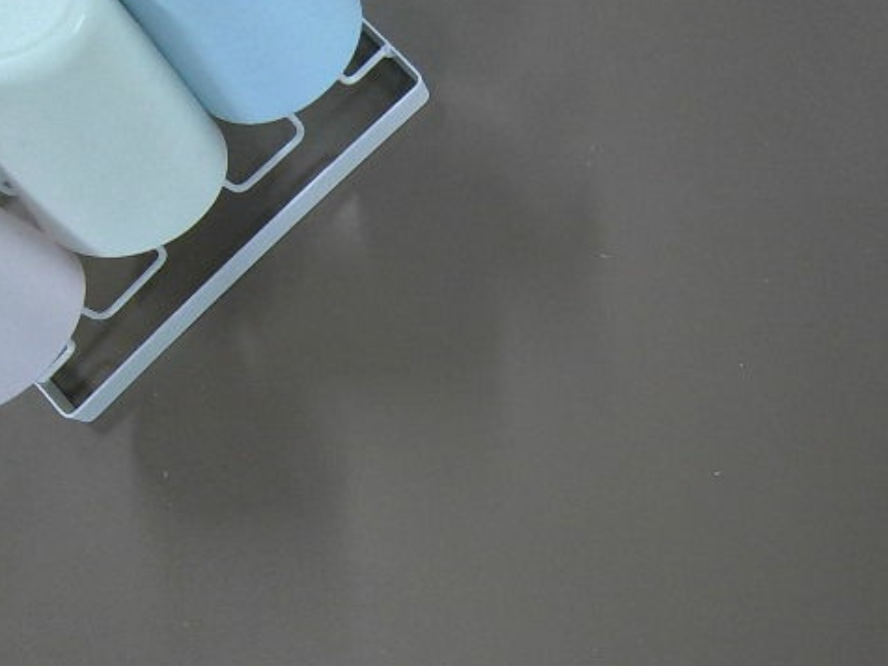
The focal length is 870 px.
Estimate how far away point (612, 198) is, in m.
0.398
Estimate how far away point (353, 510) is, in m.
0.390
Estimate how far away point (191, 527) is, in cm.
39.8
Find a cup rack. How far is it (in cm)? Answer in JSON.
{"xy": [122, 334], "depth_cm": 41.5}
